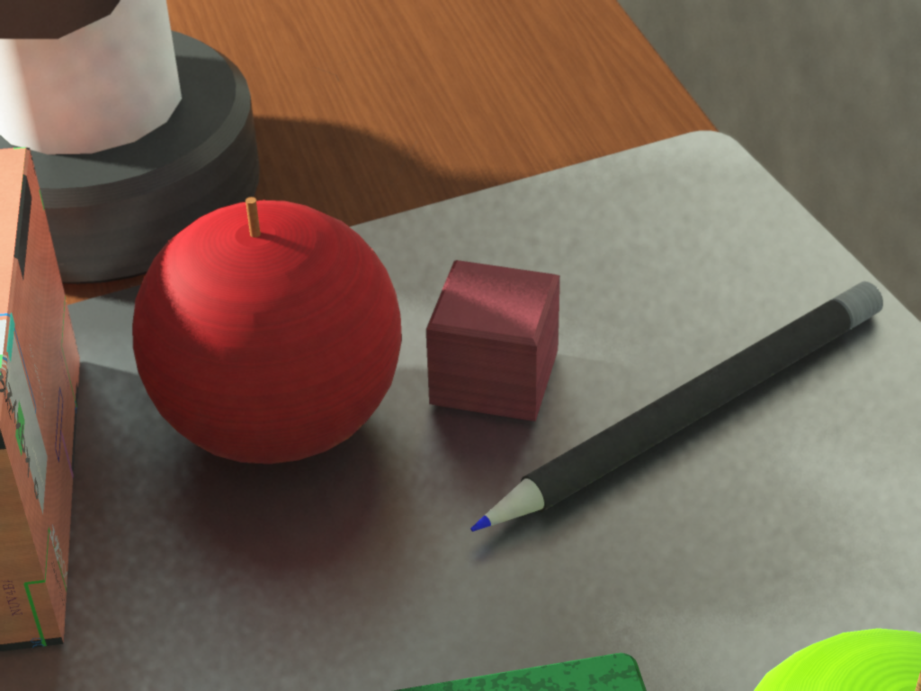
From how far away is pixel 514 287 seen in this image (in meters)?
0.425

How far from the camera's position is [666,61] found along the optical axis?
4.148 feet

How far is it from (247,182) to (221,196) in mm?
16

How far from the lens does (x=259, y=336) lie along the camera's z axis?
0.377m

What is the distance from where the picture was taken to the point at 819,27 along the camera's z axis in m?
1.006

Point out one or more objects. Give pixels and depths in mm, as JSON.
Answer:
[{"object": "cube", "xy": [493, 339], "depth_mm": 412}]

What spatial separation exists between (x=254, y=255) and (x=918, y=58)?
616 millimetres

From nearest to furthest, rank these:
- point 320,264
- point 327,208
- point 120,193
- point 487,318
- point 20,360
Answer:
point 20,360
point 320,264
point 487,318
point 120,193
point 327,208

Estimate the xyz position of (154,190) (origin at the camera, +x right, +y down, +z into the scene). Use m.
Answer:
(-0.088, -0.044, 0.461)

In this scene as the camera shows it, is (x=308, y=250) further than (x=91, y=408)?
No

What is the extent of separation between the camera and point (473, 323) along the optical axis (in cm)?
41.5

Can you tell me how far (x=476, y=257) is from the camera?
0.482m

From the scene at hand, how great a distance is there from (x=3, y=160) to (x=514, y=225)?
0.529 feet

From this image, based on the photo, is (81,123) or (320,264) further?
(81,123)

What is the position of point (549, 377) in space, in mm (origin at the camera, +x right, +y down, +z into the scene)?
(24, 9, 439)

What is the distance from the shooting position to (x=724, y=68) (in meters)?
1.161

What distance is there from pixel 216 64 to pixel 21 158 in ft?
0.388

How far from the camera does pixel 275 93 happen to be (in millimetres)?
556
